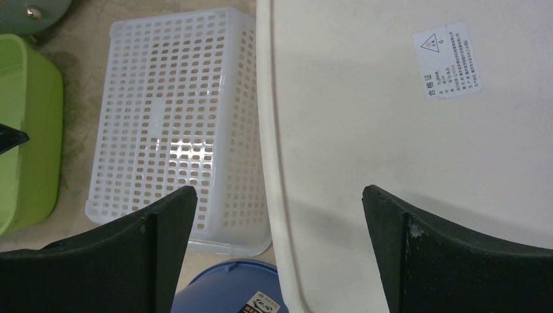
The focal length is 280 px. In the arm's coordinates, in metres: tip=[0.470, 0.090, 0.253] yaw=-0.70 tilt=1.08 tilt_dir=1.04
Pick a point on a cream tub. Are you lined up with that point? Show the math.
Cream tub: at (404, 163)
Spot straight below the gripper: (299, 193)
Gap right in the image ≈ 0.068 m
Gap up in the image ≈ 0.017 m
Image right, in the arm's axes = (cos(yaw), sin(yaw)) = (cos(-0.70), sin(-0.70)) = (0.765, -0.644)
Image up, in the arm's axes = (-sin(yaw), cos(yaw)) = (0.644, 0.765)
Move = gap right * image right + gap up * image up = 0.068 * (0.765, -0.644) + 0.017 * (0.644, 0.765) = (0.063, -0.031) m
New position = tip + move = (0.470, 0.090) + (0.063, -0.031) = (0.533, 0.059) m
Distance to move = sqrt(0.063^2 + (-0.031)^2) = 0.070 m
Lined up (within 0.02 m)? 0.070 >= 0.02, so no
